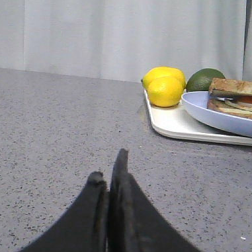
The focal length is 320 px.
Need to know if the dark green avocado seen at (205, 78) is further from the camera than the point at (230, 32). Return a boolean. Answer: False
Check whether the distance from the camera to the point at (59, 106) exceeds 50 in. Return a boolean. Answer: False
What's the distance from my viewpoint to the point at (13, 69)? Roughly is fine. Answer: Roughly 0.77 m.
